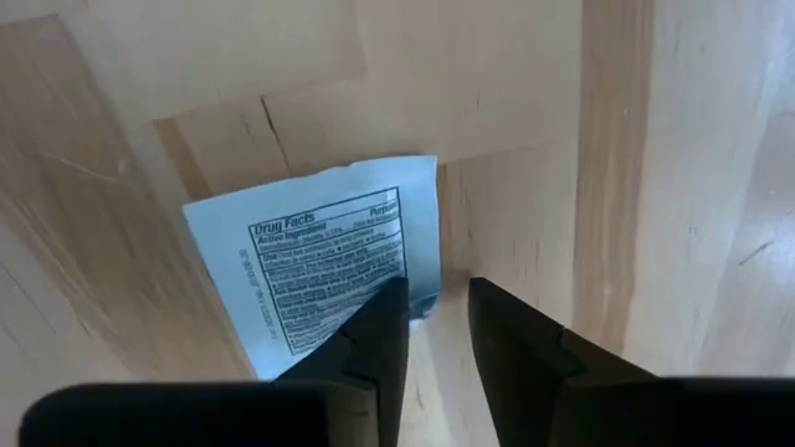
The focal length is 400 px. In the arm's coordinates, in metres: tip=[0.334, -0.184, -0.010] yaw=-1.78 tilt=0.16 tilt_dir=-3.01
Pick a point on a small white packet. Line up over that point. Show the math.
Small white packet: at (307, 240)
Spot straight below the gripper: (444, 289)
Gap right in the picture ≈ -0.034 m
Gap up in the picture ≈ 0.017 m
Picture right, in the arm's axes = (cos(yaw), sin(yaw)) = (cos(-1.78), sin(-1.78)) = (-0.208, -0.978)
Picture up, in the arm's axes = (-sin(yaw), cos(yaw)) = (0.978, -0.208)
Move = gap right × picture right + gap up × picture up = -0.034 × (-0.208, -0.978) + 0.017 × (0.978, -0.208) = (0.024, 0.030) m
Target = tip + move = (0.334, -0.184) + (0.024, 0.030) = (0.358, -0.154) m
Length of the move = √(0.024² + 0.030²) = 0.038 m
Lined up before moving (within 0.02 m)? 0.038 ≥ 0.02, so no
